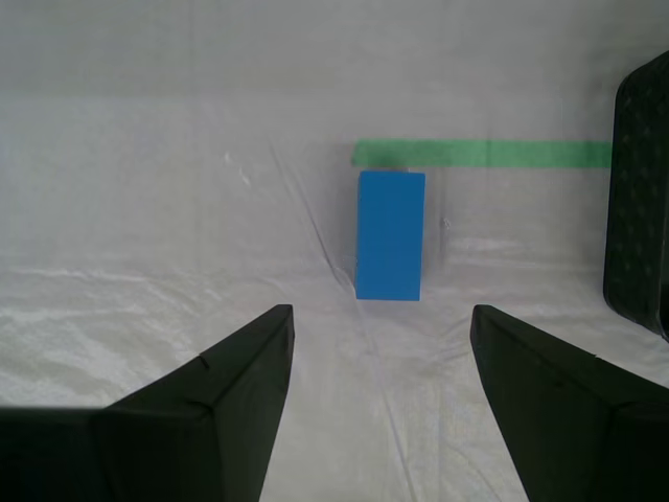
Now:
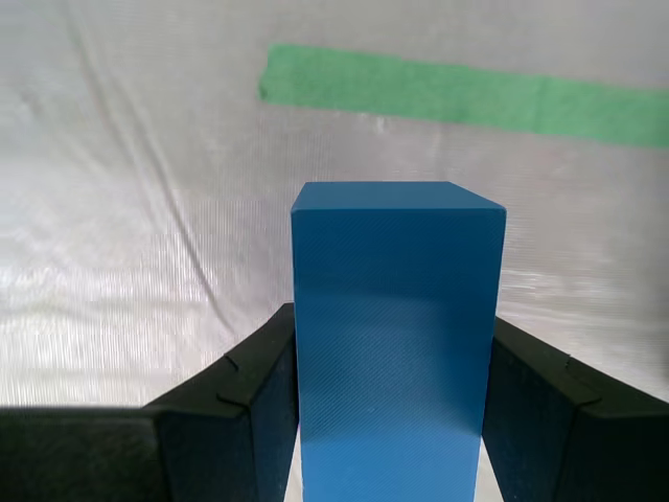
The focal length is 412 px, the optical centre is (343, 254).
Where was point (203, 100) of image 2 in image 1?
[326, 168]
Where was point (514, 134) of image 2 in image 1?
[478, 168]
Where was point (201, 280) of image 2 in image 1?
[325, 258]
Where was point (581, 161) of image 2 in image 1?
[516, 178]
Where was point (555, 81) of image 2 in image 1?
[494, 141]
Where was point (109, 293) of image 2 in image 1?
[279, 268]
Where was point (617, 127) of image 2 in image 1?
[531, 159]
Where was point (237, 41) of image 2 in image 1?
[341, 141]
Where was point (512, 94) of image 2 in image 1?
[473, 150]
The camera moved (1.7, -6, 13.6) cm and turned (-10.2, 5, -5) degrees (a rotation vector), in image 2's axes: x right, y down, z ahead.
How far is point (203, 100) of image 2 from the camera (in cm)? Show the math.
In image 1: (326, 168)
Lens distortion: small
Corrected for the turn = (326, 168) rotated by (10.2, -5, 5) degrees = (299, 84)
Disparity in x = 299 - 203 = 96 px
Pixels from centre = 299 - 343 = -44 px
Depth = (focal length * move right - pixels from centre * move ahead) / disparity = (412 * 1.7 - (-44) * 13.6) / 96 = (700.4 - (-598.4)) / 96 = 1298.8 / 96 = 13.5 cm
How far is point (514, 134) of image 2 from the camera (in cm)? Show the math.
In image 1: (478, 168)
Lens distortion: small
Corrected for the turn = (478, 168) rotated by (10.2, -5, 5) degrees = (455, 102)
Disparity in x = 455 - 514 = -59 px
Pixels from centre = 455 - 343 = 112 px
Depth = (focal length * move right - pixels from centre * move ahead) / disparity = (412 * 1.7 - 112 * 13.6) / (-59) = (700.4 - 1523.2) / (-59) = -822.8 / (-59) = 13.9 cm
